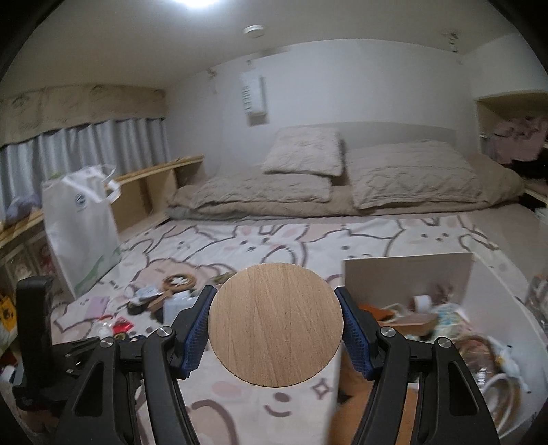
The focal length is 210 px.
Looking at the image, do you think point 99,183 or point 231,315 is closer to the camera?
point 231,315

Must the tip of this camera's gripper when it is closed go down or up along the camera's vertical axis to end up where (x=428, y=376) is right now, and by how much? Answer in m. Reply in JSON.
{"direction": "down", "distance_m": 0.019}

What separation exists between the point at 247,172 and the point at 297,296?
1.005 metres

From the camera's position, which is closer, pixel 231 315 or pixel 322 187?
pixel 231 315

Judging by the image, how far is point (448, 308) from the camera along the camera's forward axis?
0.218 meters

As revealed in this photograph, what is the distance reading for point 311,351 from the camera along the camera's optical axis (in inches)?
3.23

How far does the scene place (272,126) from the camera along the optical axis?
1.158 metres

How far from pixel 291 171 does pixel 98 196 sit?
815 mm

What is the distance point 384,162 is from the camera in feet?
2.684

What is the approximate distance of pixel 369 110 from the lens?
3.197ft

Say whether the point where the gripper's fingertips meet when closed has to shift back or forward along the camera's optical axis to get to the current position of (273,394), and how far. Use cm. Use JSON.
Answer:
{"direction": "forward", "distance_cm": 10.0}

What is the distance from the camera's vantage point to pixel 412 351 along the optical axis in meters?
0.064

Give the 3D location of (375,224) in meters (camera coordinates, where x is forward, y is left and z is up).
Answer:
(0.652, -0.333, 0.037)

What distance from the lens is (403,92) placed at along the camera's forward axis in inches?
33.68

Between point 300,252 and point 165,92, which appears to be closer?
point 300,252

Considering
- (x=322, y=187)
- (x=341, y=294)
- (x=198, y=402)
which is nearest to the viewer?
(x=341, y=294)

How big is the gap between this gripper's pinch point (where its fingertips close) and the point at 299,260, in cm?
43.0

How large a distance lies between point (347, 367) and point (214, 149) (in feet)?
4.651

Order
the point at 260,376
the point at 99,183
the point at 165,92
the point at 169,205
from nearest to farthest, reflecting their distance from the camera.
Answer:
the point at 260,376
the point at 99,183
the point at 169,205
the point at 165,92

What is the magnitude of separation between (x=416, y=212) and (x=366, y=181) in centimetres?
24.9

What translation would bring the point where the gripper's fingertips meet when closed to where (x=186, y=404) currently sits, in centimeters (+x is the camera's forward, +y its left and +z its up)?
(8.1, 13.0, -20.5)

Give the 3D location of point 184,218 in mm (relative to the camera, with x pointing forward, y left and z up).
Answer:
(1004, 468, 90)

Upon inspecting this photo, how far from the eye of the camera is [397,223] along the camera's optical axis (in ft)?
2.095

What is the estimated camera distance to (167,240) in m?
0.797

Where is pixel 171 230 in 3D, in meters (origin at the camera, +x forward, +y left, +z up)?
(0.886, 0.477, 0.026)

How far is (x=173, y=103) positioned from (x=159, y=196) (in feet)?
2.456

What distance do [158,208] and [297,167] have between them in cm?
88.5
